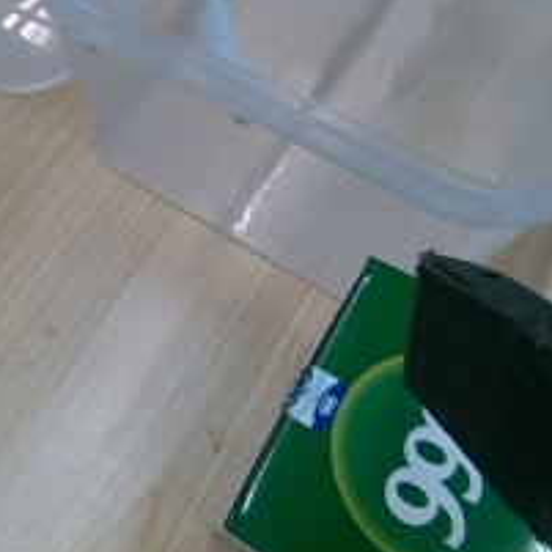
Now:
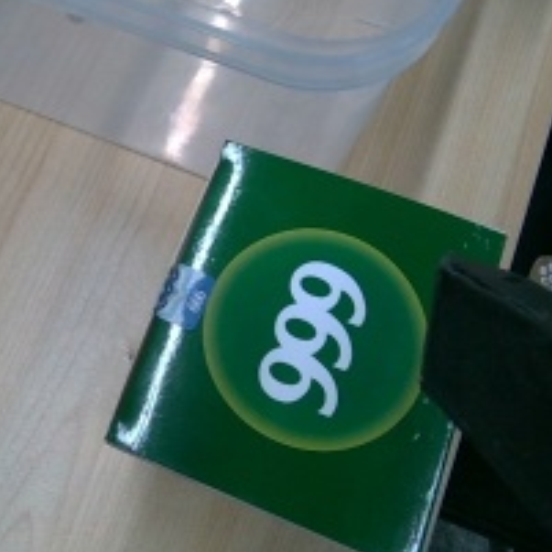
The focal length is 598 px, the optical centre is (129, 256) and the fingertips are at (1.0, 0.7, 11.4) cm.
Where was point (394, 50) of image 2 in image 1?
[537, 203]
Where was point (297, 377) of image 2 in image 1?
[425, 501]
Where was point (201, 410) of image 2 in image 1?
[322, 515]
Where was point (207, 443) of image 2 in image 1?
[325, 551]
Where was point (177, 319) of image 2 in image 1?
[306, 420]
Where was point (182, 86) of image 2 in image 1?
[312, 193]
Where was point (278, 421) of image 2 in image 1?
[402, 543]
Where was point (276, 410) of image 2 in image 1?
[400, 531]
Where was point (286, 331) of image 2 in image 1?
[416, 452]
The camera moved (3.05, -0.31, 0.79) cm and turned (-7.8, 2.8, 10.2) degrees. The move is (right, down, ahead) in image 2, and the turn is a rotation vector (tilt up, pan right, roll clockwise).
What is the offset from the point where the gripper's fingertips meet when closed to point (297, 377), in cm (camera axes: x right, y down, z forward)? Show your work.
Match in image 1: (425, 501)
Lens distortion: small
Corrected for the turn = (425, 501) rotated by (7.8, -2.8, -10.2) degrees = (408, 357)
Shift in x = 408 - 297 = 111 px
Pixels from centre = 408 - 129 = 279 px
Depth = (focal length * move right - pixels from centre * move ahead) / shift = (598 * 3.05 - 279 * 0.79) / 111 = (1823.9 - 220.41) / 111 = 1603.49 / 111 = 14.4 cm
Right of the camera = (x - centre x) * depth / focal length = (297 - 129) * 14.4 / 598 = 4.0 cm
Down from the camera = (y - centre y) * depth / focal length = (377 - 256) * 14.4 / 598 = 2.9 cm
From the fingertips = (right, down, depth) - fingertips = (4.0, 2.9, 14.4) - (1.0, 0.7, 11.4) = (3.0, 2.2, 3.0) cm
Is that point where the fingertips would close? no
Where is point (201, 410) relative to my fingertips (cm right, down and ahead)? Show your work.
Match in image 1: (322, 515)
Lens distortion: small
Corrected for the turn = (322, 515) rotated by (7.8, -2.8, -10.2) degrees = (316, 388)
Shift in x = 316 - 201 = 115 px
Pixels from centre = 316 - 129 = 187 px
Depth = (focal length * move right - pixels from centre * move ahead) / shift = (598 * 3.05 - 187 * 0.79) / 115 = (1823.9 - 147.73) / 115 = 1676.17 / 115 = 14.6 cm
Right of the camera = (x - centre x) * depth / focal length = (201 - 129) * 14.6 / 598 = 1.8 cm
Down from the camera = (y - centre y) * depth / focal length = (410 - 256) * 14.6 / 598 = 3.8 cm
From the fingertips = (right, down, depth) - fingertips = (1.8, 3.8, 14.6) - (1.0, 0.7, 11.4) = (0.8, 3.1, 3.2) cm
Is that point where the fingertips would close? no
